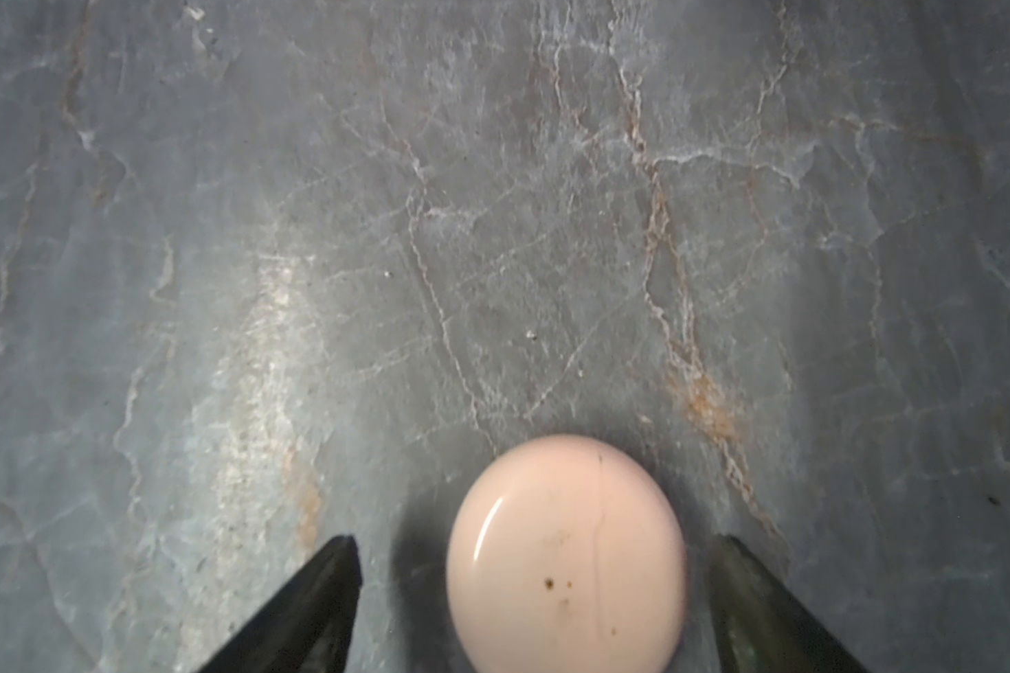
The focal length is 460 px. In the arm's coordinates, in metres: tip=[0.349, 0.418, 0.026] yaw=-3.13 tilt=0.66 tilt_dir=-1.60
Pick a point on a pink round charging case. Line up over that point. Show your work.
Pink round charging case: at (565, 587)
Going straight down, the gripper lands at: (529, 566)
Error right in the image ≈ 0.007 m
Error up in the image ≈ -0.002 m
Image right, in the arm's axes = (cos(yaw), sin(yaw)) = (cos(-3.13), sin(-3.13)) = (-1.000, -0.012)
Image up, in the arm's axes = (-sin(yaw), cos(yaw)) = (0.012, -1.000)
Move = error right × image right + error up × image up = 0.007 × (-1.000, -0.012) + (-0.002) × (0.012, -1.000) = (-0.007, 0.002) m
Target = tip + move = (0.349, 0.418) + (-0.007, 0.002) = (0.342, 0.420) m
Distance to move = √((-0.007)² + 0.002²) = 0.007 m
Lined up already (within 0.02 m)? 0.007 < 0.02, so yes
